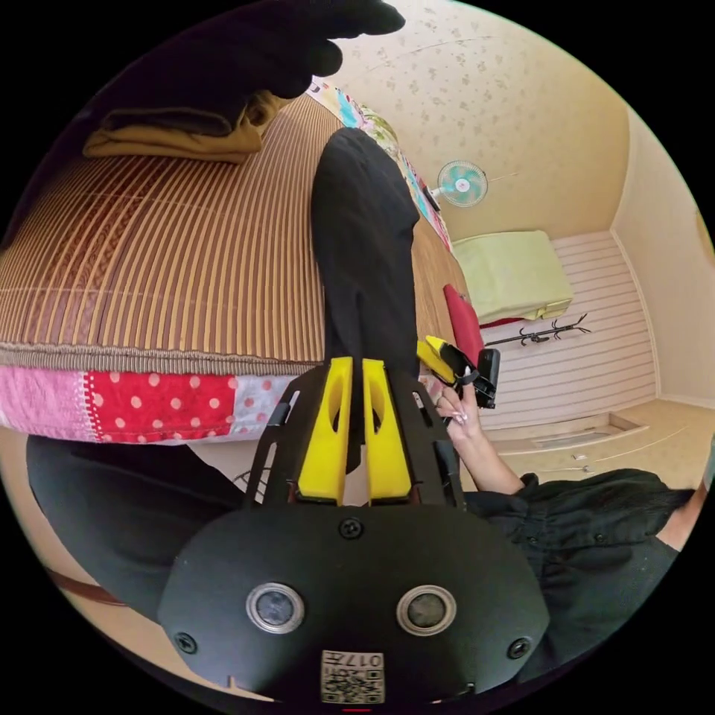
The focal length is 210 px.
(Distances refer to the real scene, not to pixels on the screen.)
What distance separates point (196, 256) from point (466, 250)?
2.599 meters

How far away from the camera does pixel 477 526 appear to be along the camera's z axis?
0.145ft

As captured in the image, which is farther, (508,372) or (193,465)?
(508,372)

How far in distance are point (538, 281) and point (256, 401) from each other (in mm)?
2636

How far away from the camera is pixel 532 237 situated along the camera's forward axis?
1.631 meters

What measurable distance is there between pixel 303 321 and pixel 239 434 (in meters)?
0.134

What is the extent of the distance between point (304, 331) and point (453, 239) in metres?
2.533

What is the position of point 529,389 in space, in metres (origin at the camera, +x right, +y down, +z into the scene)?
(2.023, 0.276, 2.054)

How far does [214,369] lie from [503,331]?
9.026ft

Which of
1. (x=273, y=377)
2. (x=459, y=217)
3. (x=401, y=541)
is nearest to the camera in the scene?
(x=401, y=541)

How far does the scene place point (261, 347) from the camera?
171mm

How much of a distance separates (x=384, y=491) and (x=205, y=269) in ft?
0.659

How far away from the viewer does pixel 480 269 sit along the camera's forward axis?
1953 mm

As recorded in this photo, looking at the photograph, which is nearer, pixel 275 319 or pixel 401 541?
pixel 401 541

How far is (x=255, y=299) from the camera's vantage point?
0.569ft

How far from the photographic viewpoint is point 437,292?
71.5 centimetres

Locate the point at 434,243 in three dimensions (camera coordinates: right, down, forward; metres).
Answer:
(0.356, -0.600, 0.891)

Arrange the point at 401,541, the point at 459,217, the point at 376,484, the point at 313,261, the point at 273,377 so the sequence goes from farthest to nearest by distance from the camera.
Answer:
1. the point at 459,217
2. the point at 313,261
3. the point at 273,377
4. the point at 376,484
5. the point at 401,541

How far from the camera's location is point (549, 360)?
191.0cm

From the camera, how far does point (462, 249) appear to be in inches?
79.92

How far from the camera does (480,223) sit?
171.9 centimetres

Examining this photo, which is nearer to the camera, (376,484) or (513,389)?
(376,484)

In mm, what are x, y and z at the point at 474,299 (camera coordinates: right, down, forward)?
(1205, -719, 2003)
